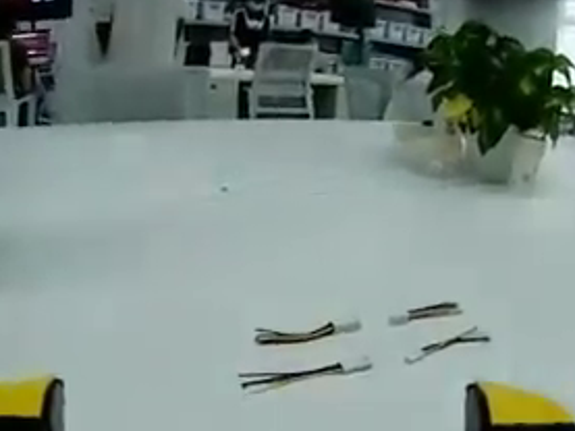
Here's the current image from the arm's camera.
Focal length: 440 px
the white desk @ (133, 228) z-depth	20.5 inches
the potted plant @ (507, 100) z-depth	29.8 inches
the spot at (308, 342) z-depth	13.9 inches
